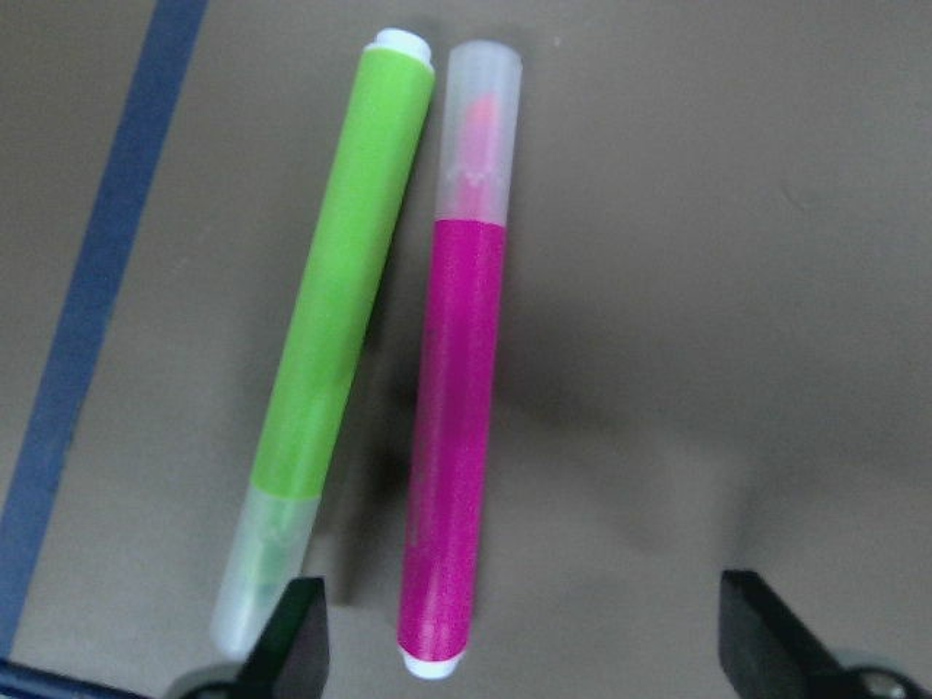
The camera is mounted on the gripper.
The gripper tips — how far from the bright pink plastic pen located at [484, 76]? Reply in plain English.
Distance from the fingertips to the bright pink plastic pen: 4.6 inches.
